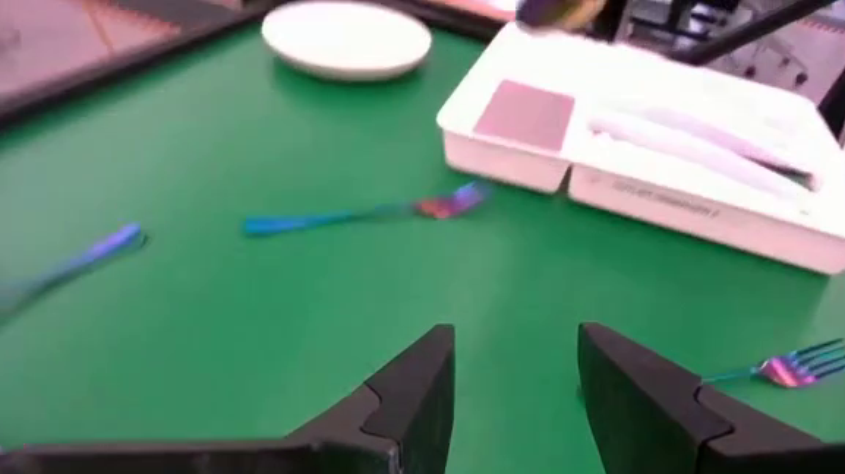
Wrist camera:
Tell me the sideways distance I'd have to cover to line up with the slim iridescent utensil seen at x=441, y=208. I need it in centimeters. Left by 3.8 cm
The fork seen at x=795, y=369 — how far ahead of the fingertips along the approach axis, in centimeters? 19.4 cm
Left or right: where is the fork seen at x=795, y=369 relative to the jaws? Right
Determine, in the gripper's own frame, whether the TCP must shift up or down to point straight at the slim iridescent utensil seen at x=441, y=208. Down
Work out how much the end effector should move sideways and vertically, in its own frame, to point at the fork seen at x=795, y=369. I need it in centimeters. Right by 21.9 cm, down by 12.6 cm
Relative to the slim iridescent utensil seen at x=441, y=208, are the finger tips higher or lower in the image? Lower
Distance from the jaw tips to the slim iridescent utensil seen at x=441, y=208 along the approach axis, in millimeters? 308 mm
